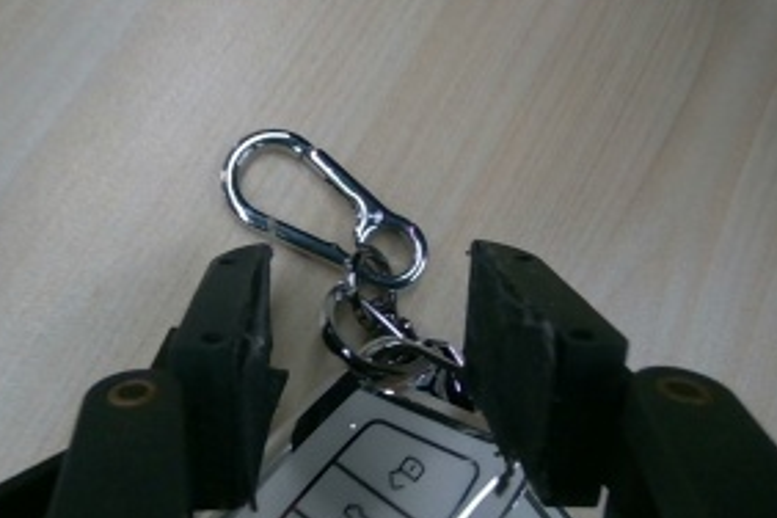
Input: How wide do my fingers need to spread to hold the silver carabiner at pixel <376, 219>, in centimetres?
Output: 1.9
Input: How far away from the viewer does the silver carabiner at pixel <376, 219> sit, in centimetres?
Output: 12.5
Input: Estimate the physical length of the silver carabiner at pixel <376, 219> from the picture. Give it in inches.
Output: 1.8
